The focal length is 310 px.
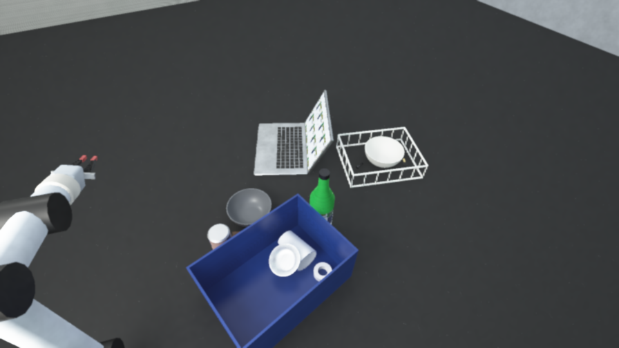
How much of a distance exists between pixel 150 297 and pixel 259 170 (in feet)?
1.886

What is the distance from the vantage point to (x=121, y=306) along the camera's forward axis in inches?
35.50

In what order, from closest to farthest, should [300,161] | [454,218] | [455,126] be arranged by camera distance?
[454,218], [300,161], [455,126]

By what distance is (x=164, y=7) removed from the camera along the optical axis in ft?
7.823

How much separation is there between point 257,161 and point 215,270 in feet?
1.686

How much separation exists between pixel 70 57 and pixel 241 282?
1.830m

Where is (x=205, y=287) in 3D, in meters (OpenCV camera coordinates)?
(-0.309, 0.338, 0.920)

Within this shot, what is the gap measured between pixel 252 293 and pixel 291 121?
0.835 meters

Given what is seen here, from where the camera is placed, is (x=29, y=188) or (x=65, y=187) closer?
(x=65, y=187)

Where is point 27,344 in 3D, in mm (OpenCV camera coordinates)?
(-445, 269, 487)

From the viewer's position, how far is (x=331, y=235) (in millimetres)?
924

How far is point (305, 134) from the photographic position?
4.623 feet

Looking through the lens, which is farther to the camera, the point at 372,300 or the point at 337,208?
the point at 337,208

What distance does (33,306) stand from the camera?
477 millimetres

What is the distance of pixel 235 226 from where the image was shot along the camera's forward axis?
1.089 metres

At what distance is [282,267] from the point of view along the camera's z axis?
3.061 feet

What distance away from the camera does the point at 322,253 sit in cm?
102.3

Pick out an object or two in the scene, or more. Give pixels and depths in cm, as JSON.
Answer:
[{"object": "bowl", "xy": [284, 259], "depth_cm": 94.2}, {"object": "laptop", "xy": [293, 143], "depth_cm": 136.4}]
